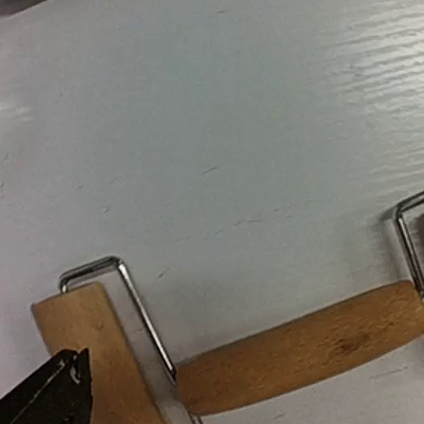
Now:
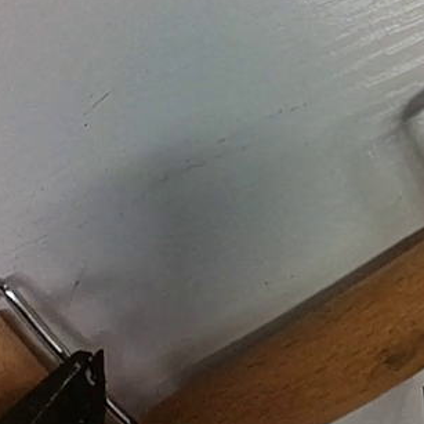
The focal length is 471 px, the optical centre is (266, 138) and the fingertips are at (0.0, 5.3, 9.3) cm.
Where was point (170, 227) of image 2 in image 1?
[230, 254]
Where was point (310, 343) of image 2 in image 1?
[299, 330]
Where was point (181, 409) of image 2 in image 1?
[213, 360]
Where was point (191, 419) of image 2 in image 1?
[214, 366]
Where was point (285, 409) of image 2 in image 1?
[277, 365]
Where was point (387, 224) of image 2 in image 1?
[359, 280]
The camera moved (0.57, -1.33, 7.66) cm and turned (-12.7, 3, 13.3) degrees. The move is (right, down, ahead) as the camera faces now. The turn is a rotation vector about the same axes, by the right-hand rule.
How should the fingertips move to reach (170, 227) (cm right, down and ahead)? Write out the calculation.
In image 1: (230, 254)
Lens distortion: small
Corrected for the turn = (230, 254) rotated by (12.7, -3, -13.3) degrees = (222, 156)
Shift in y = 156 − 227 = -71 px
Pixels from centre = 156 − 138 = 18 px
Depth = (focal length × move down − pixels from centre × move ahead) ÷ shift = (471 × (-1.33) − 18 × 7.66) ÷ (-71) = (-626.43 − 137.88) ÷ (-71) = -764.31 ÷ (-71) = 10.8 cm
Right of the camera = (x − centre x) × depth ÷ focal length = (170 − 266) × 10.8 ÷ 471 = -2.2 cm
Down from the camera = (y − centre y) × depth ÷ focal length = (227 − 138) × 10.8 ÷ 471 = 2.0 cm
From the fingertips = (right, down, depth) − fingertips = (-2.2, 2.0, 10.8) − (0.0, 5.3, 9.3) = (-2.2, -3.3, 1.5) cm
Between the fingers? no
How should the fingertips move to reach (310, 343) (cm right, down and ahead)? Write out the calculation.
In image 1: (299, 330)
Lens distortion: large, but it mostly cancels out here
Corrected for the turn = (299, 330) rotated by (12.7, -3, -13.3) degrees = (302, 208)
Shift in y = 208 − 343 = -135 px
Pixels from centre = 208 − 138 = 70 px
Depth = (focal length × move down − pixels from centre × move ahead) ÷ shift = (471 × (-1.33) − 70 × 7.66) ÷ (-135) = (-626.43 − 536.2) ÷ (-135) = -1162.63 ÷ (-135) = 8.6 cm
Right of the camera ≈ 0.8 cm
Down from the camera ≈ 4.0 cm
From the fingertips = (right, down, depth) − fingertips = (0.8, 4.0, 8.6) − (0.0, 5.3, 9.3) = (0.8, -1.3, -0.7) cm
Between the fingers? maybe
